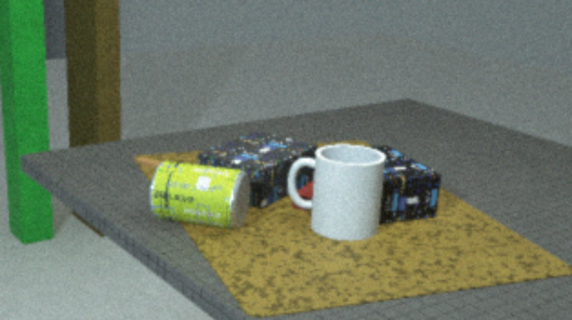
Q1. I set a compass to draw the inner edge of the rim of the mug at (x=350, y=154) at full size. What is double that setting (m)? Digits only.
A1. 0.075

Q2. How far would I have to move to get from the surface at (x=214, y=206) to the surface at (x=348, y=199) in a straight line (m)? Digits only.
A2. 0.162

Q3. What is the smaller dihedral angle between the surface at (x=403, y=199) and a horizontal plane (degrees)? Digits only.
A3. 90

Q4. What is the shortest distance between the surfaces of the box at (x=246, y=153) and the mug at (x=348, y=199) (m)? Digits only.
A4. 0.041

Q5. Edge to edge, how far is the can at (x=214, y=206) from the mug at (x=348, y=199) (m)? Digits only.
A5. 0.049

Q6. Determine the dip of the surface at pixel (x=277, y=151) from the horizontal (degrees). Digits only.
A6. 2

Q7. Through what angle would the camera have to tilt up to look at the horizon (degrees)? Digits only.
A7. 18

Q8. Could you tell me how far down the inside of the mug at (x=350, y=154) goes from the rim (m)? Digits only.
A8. 0.089

